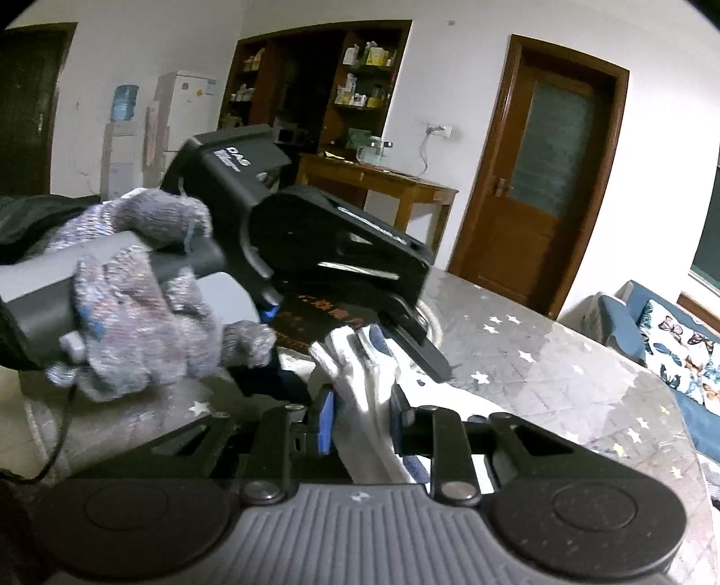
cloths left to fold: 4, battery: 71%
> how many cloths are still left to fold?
there are 4 cloths left to fold.
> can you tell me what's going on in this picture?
a gripper is pinching some white and dark blue cloth over a table with a star-patterned cover, while a gloved hand holds another black gripper device beside it in a living room.
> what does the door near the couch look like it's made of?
it looks like brown wood with a glass panel in it.
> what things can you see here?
there's a black gripper, a gloved hand holding another device, white and blue cloth, a star-patterned table cover, a wooden desk, shelves, a water dispenser, a fridge, doors and a blue couch with a patterned cushion.
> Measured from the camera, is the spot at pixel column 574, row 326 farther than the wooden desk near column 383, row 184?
yes
